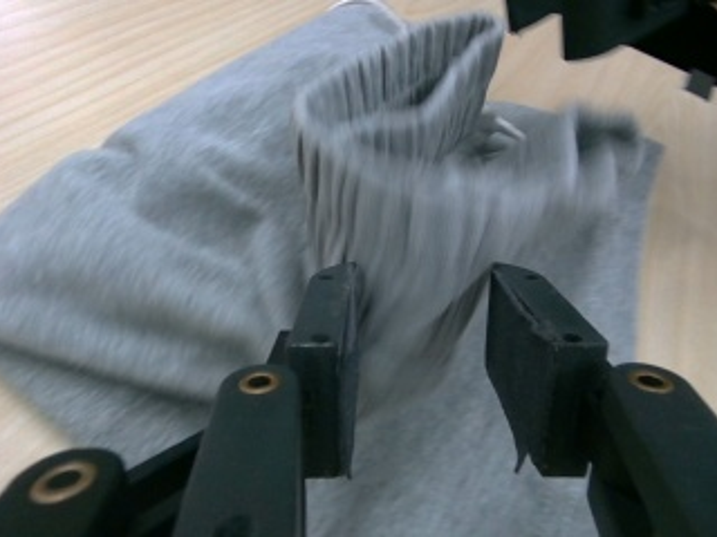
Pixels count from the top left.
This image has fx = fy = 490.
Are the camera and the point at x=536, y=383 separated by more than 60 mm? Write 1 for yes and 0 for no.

1

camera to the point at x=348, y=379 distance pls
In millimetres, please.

Approx. 84 mm.

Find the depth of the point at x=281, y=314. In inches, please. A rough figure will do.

Approx. 6 in.

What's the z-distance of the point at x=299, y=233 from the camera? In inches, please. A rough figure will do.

Approx. 7 in.

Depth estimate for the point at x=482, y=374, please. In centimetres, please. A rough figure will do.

Approx. 17 cm.

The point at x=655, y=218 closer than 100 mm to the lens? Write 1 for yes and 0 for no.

0

